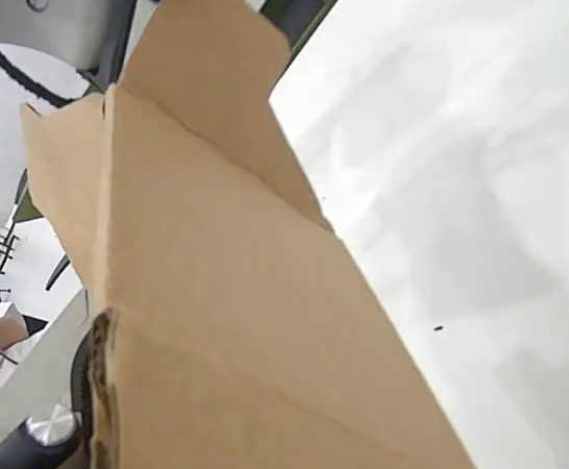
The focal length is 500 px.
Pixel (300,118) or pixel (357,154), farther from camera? pixel (300,118)
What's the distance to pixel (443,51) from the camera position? approx. 38.0 centimeters
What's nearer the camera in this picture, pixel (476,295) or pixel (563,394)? pixel (563,394)
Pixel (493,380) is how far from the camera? approx. 25.7 centimeters
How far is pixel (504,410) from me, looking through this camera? approx. 24.7 centimeters
